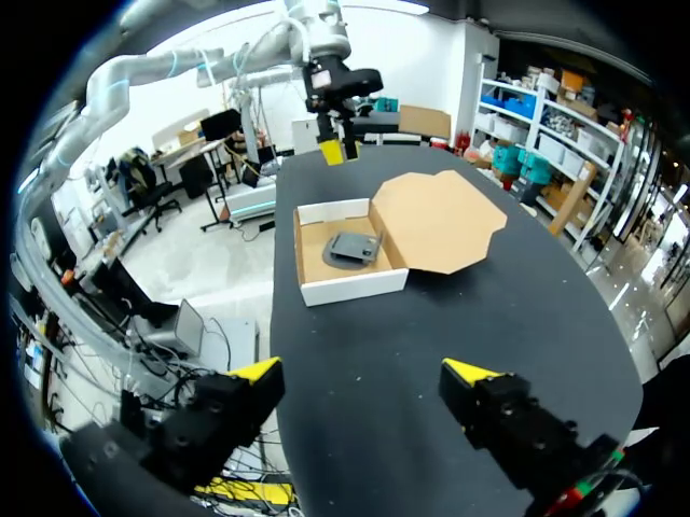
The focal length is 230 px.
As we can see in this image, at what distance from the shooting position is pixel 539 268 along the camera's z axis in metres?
0.365

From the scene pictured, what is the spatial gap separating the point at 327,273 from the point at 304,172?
16.96 inches

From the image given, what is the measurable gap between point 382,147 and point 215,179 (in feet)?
8.336

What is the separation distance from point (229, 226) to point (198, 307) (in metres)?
0.876

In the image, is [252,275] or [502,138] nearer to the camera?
[252,275]

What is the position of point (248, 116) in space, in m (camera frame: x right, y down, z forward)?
(-0.908, -1.292, 1.321)

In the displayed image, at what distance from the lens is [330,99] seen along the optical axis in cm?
25.6

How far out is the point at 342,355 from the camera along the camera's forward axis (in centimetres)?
26.1

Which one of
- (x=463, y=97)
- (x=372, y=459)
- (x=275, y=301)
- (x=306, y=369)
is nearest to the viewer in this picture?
(x=372, y=459)

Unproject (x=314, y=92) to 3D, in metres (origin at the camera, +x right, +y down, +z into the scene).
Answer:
(-0.068, -0.271, 0.245)

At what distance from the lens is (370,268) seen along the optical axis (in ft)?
1.167

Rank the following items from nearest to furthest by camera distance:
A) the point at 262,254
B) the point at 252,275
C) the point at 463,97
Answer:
the point at 252,275 < the point at 262,254 < the point at 463,97

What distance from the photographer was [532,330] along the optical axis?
27.3 cm

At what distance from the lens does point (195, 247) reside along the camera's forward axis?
5.199 ft

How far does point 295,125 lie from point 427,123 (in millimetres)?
1960

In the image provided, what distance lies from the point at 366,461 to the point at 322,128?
433 mm

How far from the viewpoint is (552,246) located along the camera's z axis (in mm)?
422

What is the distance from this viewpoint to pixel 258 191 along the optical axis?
152.1 centimetres

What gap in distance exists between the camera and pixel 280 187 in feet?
1.837

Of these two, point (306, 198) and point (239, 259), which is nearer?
point (306, 198)

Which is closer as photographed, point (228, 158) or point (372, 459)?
point (372, 459)

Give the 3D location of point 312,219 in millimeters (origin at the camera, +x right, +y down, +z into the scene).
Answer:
(-96, -112, 429)

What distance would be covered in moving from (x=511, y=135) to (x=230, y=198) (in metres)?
3.249
